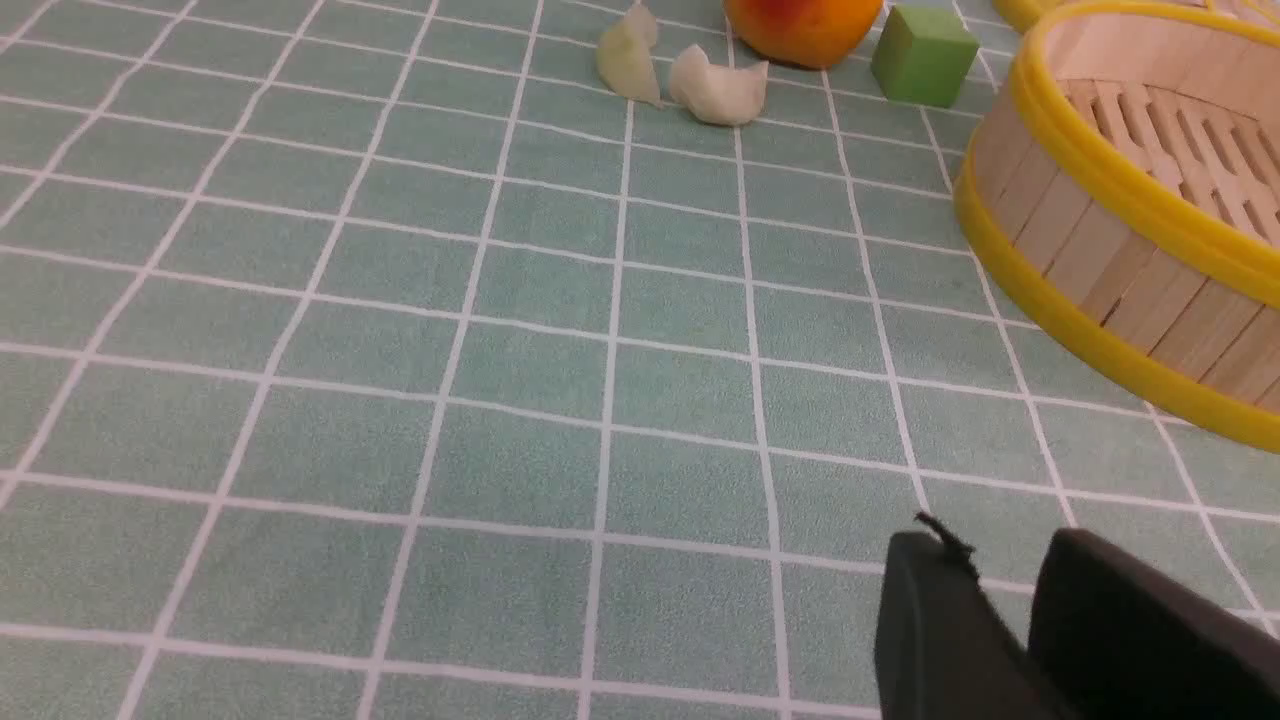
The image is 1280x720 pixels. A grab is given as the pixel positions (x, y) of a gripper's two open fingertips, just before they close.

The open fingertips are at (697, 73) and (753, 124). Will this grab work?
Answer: Yes

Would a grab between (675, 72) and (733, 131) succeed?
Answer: Yes

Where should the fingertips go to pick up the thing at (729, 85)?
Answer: [[669, 61], [783, 133]]

